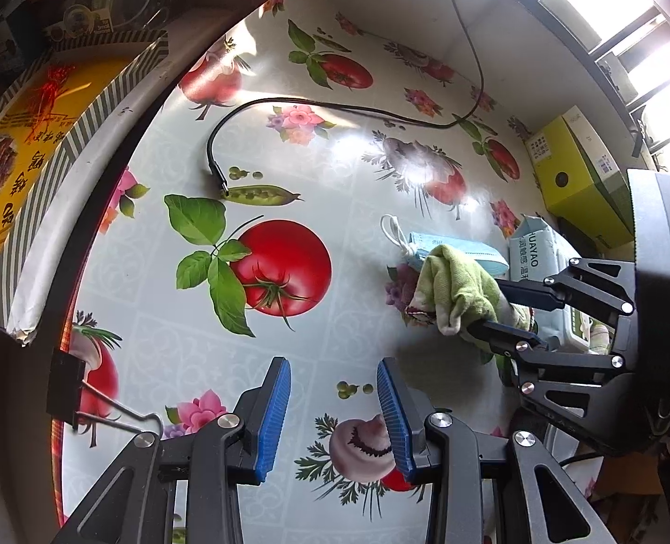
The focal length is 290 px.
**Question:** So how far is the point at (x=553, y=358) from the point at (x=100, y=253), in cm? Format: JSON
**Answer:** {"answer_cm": 28.7}

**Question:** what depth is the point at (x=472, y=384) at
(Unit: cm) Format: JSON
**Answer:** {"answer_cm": 21.4}

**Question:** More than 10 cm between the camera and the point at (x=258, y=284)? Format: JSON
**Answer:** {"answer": true}

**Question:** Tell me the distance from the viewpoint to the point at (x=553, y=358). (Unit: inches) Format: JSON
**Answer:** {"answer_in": 4.7}

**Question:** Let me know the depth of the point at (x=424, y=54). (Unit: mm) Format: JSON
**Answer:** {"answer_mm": 345}

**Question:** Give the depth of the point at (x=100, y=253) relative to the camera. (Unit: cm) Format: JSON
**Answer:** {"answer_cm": 14.7}

